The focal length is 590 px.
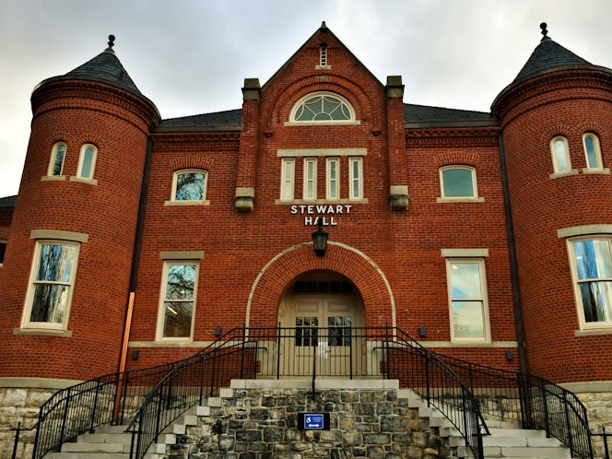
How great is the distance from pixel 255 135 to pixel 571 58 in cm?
835

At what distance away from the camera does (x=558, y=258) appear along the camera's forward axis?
13.1 m

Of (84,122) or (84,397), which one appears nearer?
(84,397)

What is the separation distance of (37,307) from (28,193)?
292 centimetres

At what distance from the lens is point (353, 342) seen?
14.5 metres

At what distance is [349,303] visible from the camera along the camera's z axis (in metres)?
15.1

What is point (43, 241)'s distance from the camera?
45.7ft

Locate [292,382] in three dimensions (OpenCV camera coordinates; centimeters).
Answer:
(-26, 296, 1138)

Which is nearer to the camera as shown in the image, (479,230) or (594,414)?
(594,414)

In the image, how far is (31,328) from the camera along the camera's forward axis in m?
13.2

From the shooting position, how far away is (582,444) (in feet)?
34.7

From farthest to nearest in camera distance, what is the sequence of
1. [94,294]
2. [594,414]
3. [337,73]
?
1. [337,73]
2. [94,294]
3. [594,414]

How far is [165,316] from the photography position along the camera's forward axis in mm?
14581

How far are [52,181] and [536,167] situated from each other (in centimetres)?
1175

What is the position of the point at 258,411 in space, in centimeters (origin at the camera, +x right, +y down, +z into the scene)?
(-91, 348, 1122)

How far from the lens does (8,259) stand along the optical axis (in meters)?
14.1

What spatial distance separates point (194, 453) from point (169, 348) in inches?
146

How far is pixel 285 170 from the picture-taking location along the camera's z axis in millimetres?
15692

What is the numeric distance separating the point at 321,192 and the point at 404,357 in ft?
15.5

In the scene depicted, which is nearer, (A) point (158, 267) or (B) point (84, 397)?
(B) point (84, 397)

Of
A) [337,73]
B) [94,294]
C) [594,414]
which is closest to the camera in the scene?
[594,414]

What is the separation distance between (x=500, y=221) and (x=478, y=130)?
8.41ft

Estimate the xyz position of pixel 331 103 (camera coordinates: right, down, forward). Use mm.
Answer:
(713, -3524, 16413)
